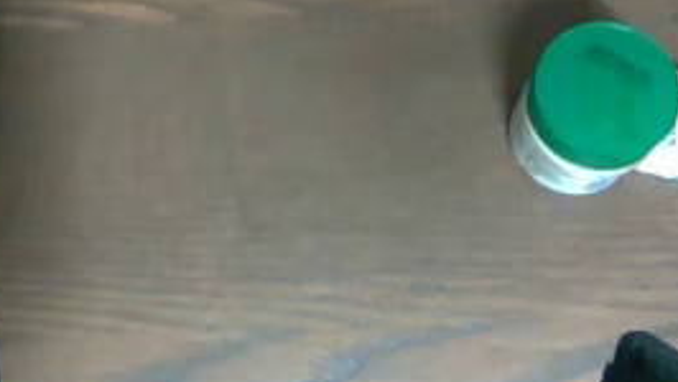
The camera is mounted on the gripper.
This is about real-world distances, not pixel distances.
[request] How distant is point [485, 378] from point [592, 235]? Answer in a sentence.
[reply] The estimated distance from point [485, 378] to point [592, 235] is 9.3 cm.
[request] Depth reading at point [16, 324]? Answer in a sentence.
[reply] Along the camera's viewing axis, point [16, 324] is 45.3 cm out.
[request] What distance is point [296, 210] from the camera at? Answer in a sentence.
[reply] In this image, the depth of point [296, 210] is roughly 45.9 cm.
[request] How far away does point [485, 378] sit from the point where this was shot? Answer in a sentence.
[reply] Along the camera's viewing axis, point [485, 378] is 44.1 cm out.
